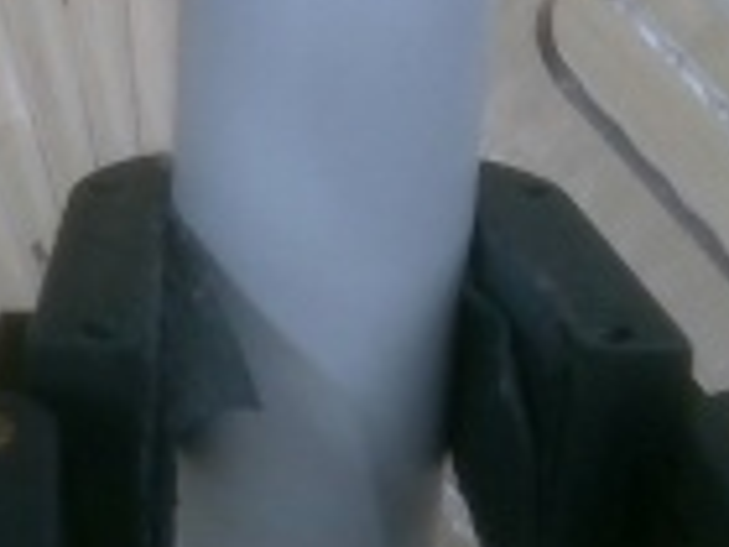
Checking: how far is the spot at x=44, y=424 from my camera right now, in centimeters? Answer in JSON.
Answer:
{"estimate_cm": 6.9}
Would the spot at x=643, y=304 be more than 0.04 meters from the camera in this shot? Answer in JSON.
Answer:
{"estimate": true}
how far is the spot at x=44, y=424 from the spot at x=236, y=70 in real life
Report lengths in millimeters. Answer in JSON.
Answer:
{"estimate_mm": 29}
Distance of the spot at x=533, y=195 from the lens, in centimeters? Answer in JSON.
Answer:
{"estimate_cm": 9.9}
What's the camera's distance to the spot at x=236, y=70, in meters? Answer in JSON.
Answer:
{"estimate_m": 0.082}
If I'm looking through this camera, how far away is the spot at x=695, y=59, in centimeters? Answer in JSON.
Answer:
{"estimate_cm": 22.9}
